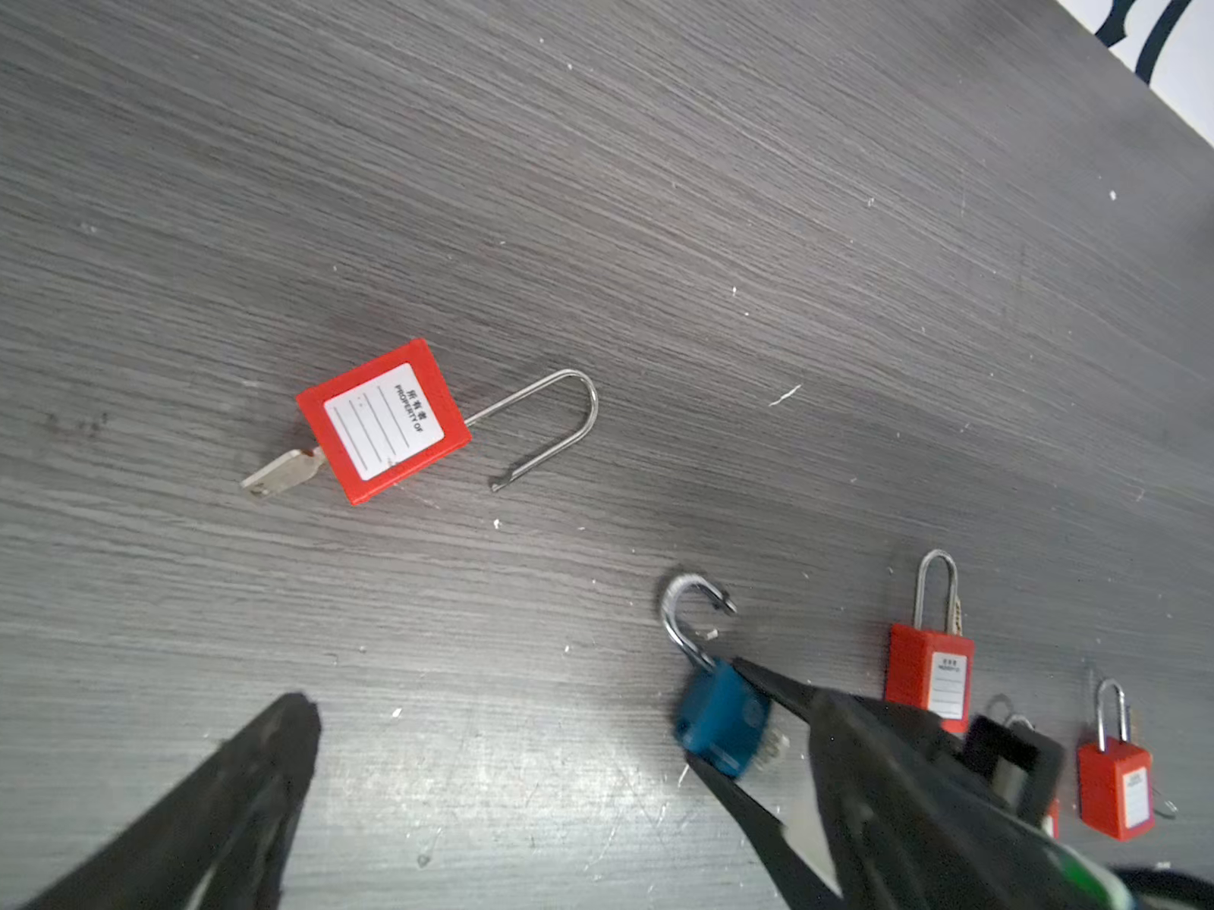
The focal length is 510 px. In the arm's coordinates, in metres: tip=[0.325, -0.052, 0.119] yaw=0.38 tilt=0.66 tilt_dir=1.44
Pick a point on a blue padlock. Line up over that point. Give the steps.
Blue padlock: at (721, 712)
Where the gripper would land: (450, 604)
Error right in the picture ≈ 0.112 m
Error up in the picture ≈ -0.047 m
Picture right, in the arm's axes = (cos(yaw), sin(yaw)) = (cos(0.38), sin(0.38)) = (0.929, 0.371)
Picture up, in the arm's axes = (-sin(yaw), cos(yaw)) = (-0.371, 0.929)
Move = error right × picture right + error up × picture up = 0.112 × (0.929, 0.371) + (-0.047) × (-0.371, 0.929) = (0.121, -0.002) m
Target = tip + move = (0.325, -0.052) + (0.121, -0.002) = (0.446, -0.054) m
Length of the move = √(0.121² + (-0.002)²) = 0.121 m
Already lined up (within 0.02 m)? 0.121 ≥ 0.02, so no
